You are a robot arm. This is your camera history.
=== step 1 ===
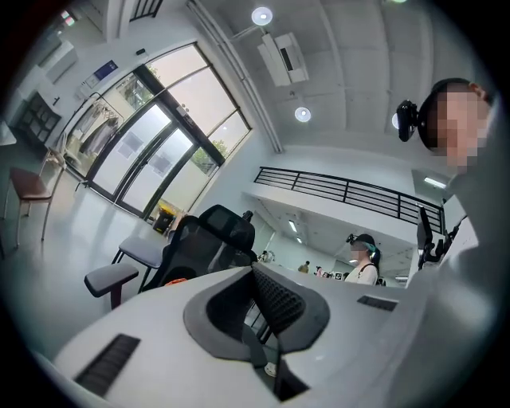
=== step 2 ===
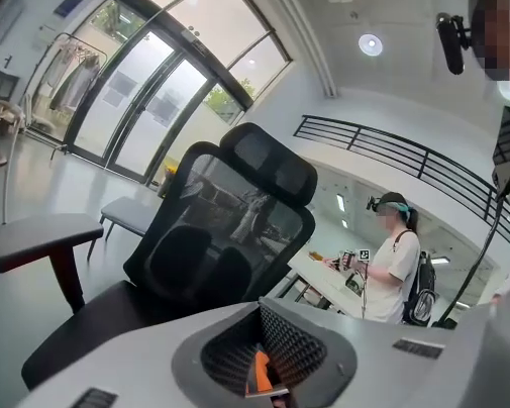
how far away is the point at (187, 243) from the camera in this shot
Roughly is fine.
It's about 0.5 m away.

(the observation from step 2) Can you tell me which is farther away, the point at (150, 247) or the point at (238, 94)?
That would be the point at (238, 94).

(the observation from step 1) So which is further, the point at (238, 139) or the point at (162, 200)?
It would be the point at (238, 139).

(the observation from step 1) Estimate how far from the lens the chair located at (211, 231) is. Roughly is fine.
I'd say 0.7 m.

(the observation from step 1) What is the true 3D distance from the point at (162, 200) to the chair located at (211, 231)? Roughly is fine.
I'd say 2.9 m.

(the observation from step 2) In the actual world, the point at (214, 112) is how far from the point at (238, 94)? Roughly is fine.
Looks like 0.6 m.

